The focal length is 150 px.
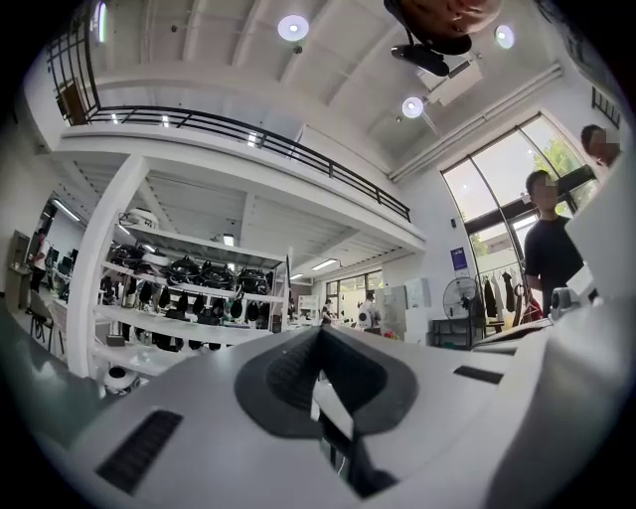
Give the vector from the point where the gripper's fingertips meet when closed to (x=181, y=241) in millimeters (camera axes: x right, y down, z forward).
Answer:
(-1365, -180, 1056)

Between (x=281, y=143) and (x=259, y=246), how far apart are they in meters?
2.502

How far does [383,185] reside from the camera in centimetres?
375.9

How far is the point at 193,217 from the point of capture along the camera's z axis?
2.472 meters

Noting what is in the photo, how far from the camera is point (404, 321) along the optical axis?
2.893 metres

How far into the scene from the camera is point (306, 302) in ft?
19.809

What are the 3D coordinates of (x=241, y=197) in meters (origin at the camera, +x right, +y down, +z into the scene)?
(-1.190, -0.871, 2.079)

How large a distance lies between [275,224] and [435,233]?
143.76 inches

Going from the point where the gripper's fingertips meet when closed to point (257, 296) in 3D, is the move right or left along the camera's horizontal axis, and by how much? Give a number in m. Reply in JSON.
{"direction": "left", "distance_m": 0.573}

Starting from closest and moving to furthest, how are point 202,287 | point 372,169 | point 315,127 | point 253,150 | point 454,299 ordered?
point 202,287
point 253,150
point 454,299
point 315,127
point 372,169

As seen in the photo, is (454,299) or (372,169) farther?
(372,169)

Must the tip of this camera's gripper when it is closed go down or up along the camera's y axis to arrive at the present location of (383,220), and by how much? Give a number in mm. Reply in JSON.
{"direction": "up", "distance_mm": 668}

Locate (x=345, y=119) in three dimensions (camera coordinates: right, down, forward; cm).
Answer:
(69.9, -363.3, 322.7)

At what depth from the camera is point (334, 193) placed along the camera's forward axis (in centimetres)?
209.4

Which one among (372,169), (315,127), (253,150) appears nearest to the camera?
(253,150)

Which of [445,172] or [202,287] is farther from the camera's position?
[445,172]

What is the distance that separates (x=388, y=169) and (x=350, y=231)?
273.3 cm

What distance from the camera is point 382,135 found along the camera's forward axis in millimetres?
3603

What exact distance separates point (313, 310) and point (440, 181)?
6.214 metres

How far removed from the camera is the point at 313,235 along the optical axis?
325.3 centimetres

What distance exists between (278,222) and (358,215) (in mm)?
1475

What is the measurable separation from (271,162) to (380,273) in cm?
427.2

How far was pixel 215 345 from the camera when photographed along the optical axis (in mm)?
1371

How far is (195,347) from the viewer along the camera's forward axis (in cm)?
124.7

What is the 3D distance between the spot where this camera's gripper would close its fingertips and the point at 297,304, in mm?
6770

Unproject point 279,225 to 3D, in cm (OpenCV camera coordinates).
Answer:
(-78.2, -56.8, 287.4)

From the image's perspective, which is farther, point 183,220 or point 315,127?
point 315,127
